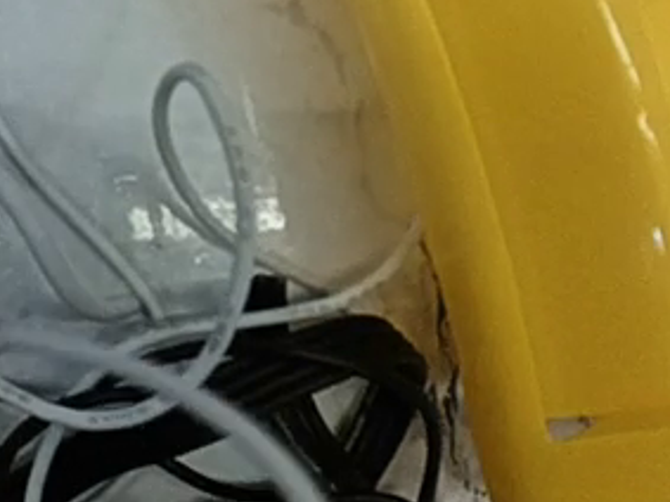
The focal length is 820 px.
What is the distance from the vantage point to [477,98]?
79 millimetres

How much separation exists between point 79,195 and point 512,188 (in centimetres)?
5.4

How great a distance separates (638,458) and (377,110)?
0.06 metres

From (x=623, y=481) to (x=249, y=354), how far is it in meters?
0.05

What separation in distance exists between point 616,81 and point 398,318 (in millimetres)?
50

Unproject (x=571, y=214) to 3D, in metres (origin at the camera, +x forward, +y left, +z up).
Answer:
(0.078, -0.023, 0.003)

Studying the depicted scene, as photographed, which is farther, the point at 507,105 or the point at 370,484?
the point at 370,484

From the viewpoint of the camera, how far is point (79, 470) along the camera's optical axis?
9.7cm

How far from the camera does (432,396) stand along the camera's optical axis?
114 millimetres

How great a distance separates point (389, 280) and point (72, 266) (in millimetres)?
43

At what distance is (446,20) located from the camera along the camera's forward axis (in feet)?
0.26

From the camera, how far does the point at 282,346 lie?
0.334ft

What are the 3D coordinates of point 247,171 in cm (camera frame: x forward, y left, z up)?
(10.7, 1.2, 1.0)

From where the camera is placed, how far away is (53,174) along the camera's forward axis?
0.10 metres

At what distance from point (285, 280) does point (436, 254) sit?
0.089 feet

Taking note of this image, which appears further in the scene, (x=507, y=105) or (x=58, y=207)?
(x=58, y=207)

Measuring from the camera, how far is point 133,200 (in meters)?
0.10

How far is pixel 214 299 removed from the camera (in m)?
0.11

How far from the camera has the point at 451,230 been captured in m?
0.08

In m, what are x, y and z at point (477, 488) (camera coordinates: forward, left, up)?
(0.119, -0.022, -0.035)

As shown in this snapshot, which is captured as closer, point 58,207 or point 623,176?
point 623,176
